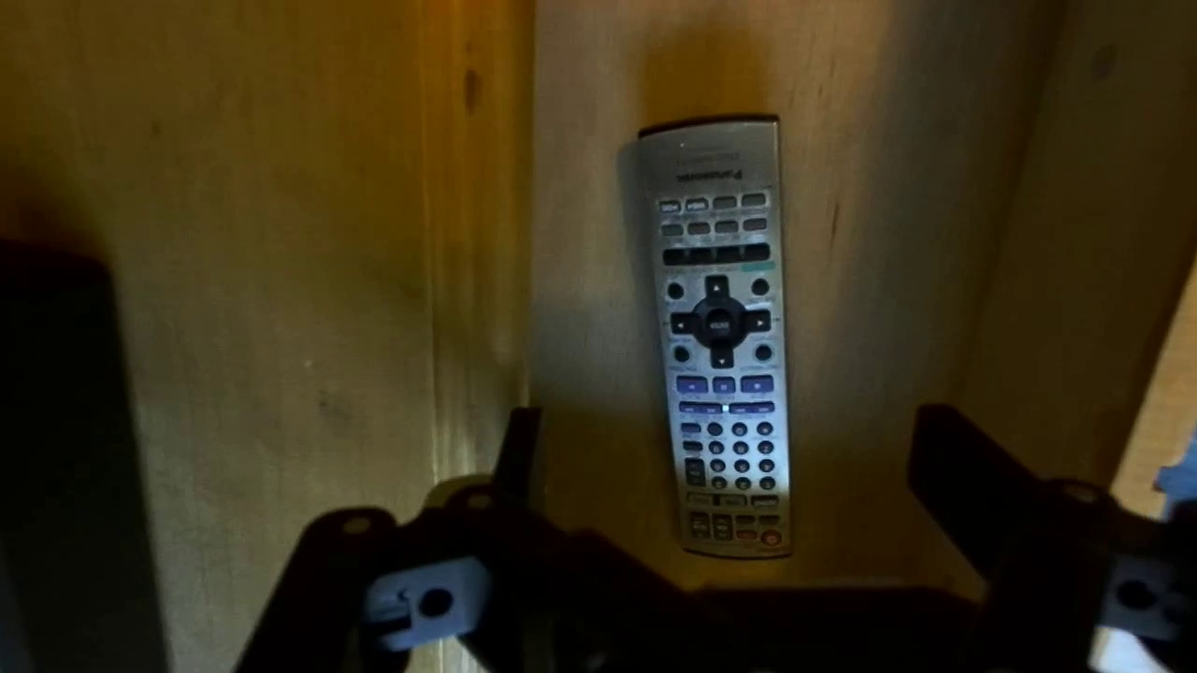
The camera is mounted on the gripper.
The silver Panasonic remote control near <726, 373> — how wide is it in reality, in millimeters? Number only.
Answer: 49
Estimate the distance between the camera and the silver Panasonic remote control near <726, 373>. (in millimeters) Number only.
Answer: 276
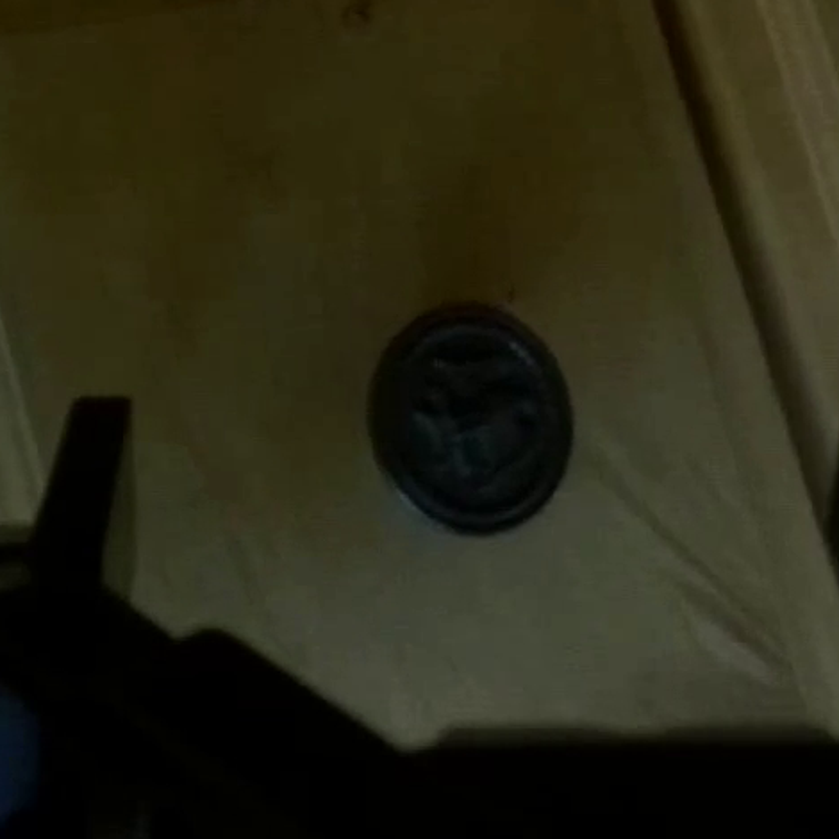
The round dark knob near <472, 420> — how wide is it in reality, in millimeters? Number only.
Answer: 29
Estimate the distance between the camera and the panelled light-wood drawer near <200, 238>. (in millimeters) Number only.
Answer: 183
